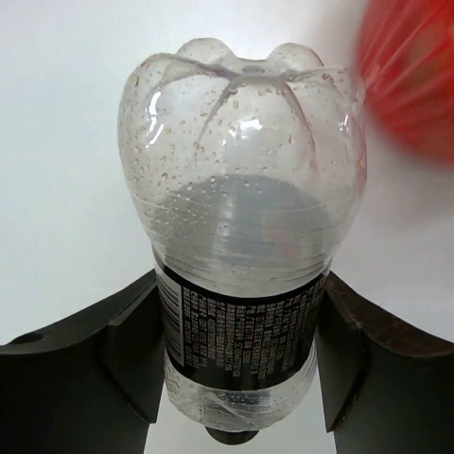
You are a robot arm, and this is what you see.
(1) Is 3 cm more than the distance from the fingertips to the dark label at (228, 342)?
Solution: no
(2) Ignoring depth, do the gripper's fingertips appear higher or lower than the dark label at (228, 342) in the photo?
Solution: higher
